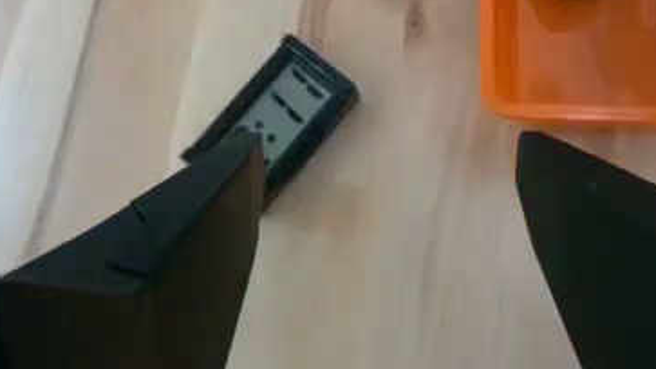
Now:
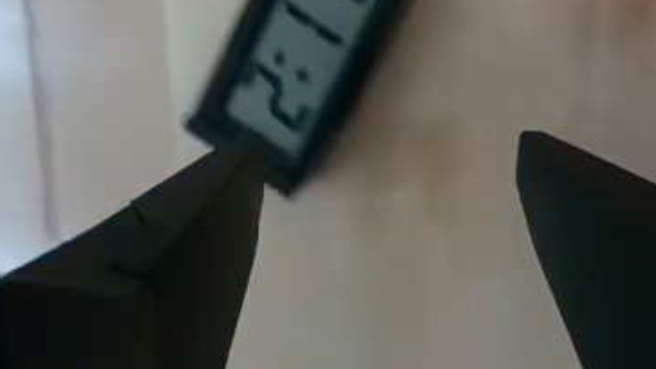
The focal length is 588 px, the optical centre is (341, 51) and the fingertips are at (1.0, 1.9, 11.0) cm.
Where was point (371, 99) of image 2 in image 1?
[313, 164]
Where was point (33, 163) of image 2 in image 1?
[42, 177]
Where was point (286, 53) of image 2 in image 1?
[264, 122]
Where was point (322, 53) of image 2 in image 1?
[288, 126]
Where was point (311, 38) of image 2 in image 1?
[283, 116]
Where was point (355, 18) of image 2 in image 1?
[314, 108]
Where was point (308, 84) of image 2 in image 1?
[274, 144]
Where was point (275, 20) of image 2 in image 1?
[261, 100]
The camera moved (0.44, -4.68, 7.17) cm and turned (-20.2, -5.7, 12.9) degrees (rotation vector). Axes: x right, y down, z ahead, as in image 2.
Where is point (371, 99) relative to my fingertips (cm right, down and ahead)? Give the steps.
In image 1: (313, 164)
Lens distortion: small
With the camera's turn undone = (313, 164) rotated by (20.2, 5.7, -12.9) degrees = (374, -47)
Parallax in y = -47 − 99 = -146 px
Pixels from centre = -47 − 51 = -98 px
Depth = (focal length × move down − pixels from centre × move ahead) ÷ parallax = (588 × (-4.68) − (-98) × 7.17) ÷ (-146) = (-2751.84 − (-702.66)) ÷ (-146) = -2049.18 ÷ (-146) = 14.0 cm
Right of the camera = (x − centre x) × depth ÷ focal length = (371 − 341) × 14.0 ÷ 588 = 0.7 cm
Down from the camera = (y − centre y) × depth ÷ focal length = (99 − 51) × 14.0 ÷ 588 = 1.1 cm
From the fingertips = (right, down, depth) − fingertips = (0.7, 1.1, 14.0) − (1.0, 1.9, 11.0) = (-0.3, -0.8, 3.0) cm
If I closed now, would that point be between the fingertips? no
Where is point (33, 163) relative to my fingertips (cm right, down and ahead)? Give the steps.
In image 1: (42, 177)
Lens distortion: small
With the camera's turn undone = (42, 177) rotated by (20.2, 5.7, -12.9) degrees = (130, 21)
Parallax in y = 21 − 163 = -142 px
Pixels from centre = 21 − 51 = -30 px
Depth = (focal length × move down − pixels from centre × move ahead) ÷ parallax = (588 × (-4.68) − (-30) × 7.17) ÷ (-142) = (-2751.84 − (-215.1)) ÷ (-142) = -2536.74 ÷ (-142) = 17.9 cm
Right of the camera ≈ -9.5 cm
Down from the camera ≈ 3.5 cm
From the fingertips = (right, down, depth) − fingertips = (-9.5, 3.5, 17.9) − (1.0, 1.9, 11.0) = (-10.5, 1.6, 6.9) cm
If I closed now, would that point be between the fingertips? no
